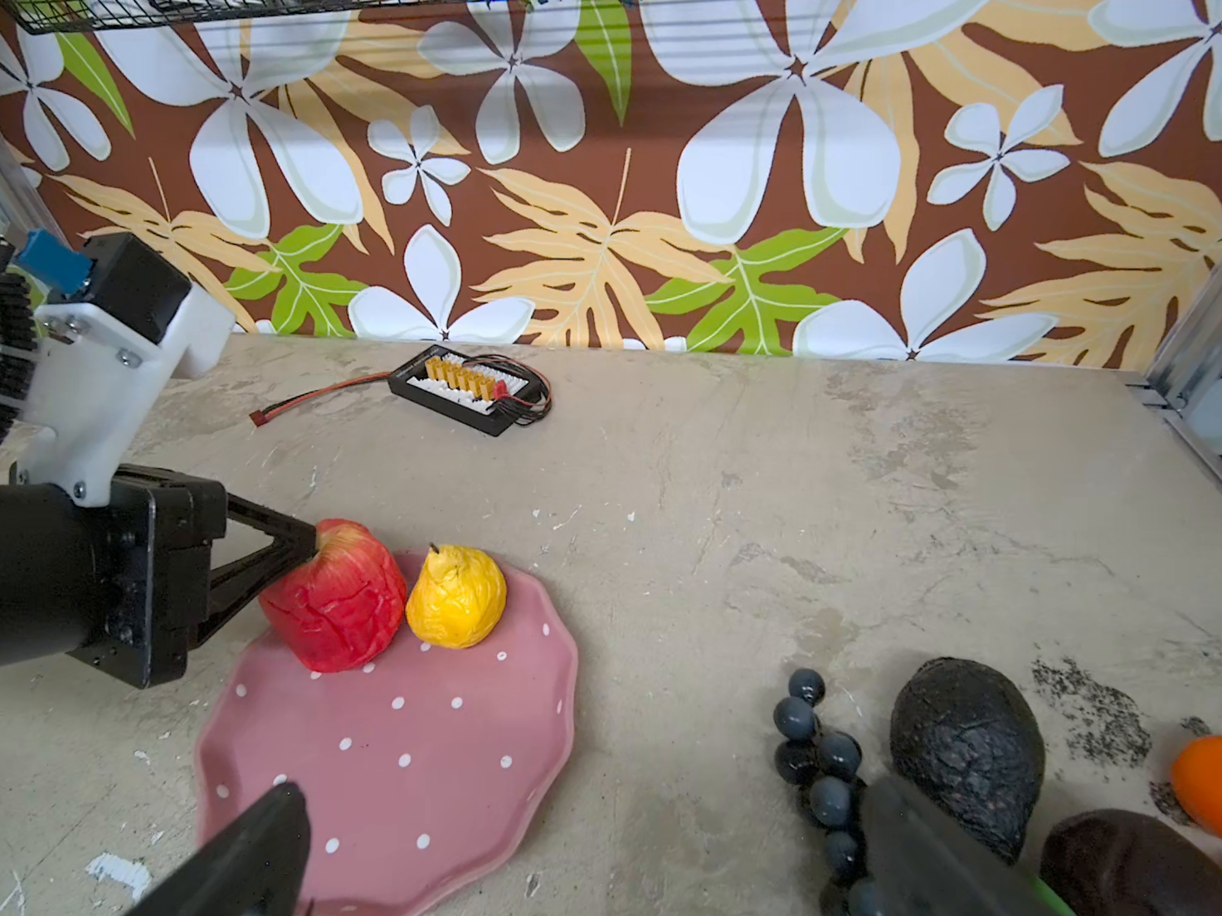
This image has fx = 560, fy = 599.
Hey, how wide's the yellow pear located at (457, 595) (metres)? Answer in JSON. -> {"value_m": 0.050}
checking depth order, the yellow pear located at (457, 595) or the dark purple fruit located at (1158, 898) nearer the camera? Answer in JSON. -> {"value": "dark purple fruit"}
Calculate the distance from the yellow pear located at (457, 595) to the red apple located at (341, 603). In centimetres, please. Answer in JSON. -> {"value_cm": 5.9}
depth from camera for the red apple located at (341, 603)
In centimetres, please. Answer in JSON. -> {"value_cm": 28.6}
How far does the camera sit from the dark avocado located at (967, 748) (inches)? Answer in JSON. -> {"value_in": 9.3}
